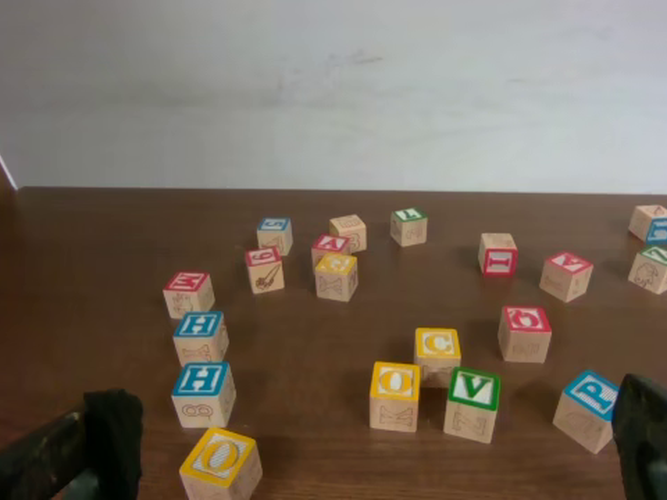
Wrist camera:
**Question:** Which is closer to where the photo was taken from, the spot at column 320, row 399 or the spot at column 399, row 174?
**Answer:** The spot at column 320, row 399

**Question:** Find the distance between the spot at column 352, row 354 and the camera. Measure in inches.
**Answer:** 13.7 in

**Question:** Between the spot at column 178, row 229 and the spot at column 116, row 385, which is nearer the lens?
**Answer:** The spot at column 116, row 385

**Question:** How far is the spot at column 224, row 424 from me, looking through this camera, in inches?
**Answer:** 11.6 in

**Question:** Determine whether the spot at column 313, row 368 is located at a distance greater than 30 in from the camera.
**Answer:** No

